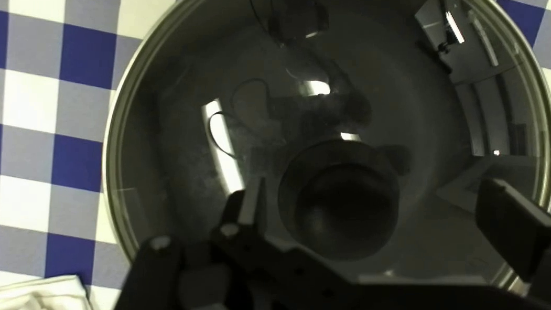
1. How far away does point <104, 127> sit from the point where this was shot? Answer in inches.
12.6
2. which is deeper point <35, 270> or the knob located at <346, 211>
point <35, 270>
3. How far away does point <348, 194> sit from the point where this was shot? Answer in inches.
6.5
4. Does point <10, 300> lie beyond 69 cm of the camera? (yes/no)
no
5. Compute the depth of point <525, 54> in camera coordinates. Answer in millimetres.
191
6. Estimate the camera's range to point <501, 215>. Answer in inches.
5.4
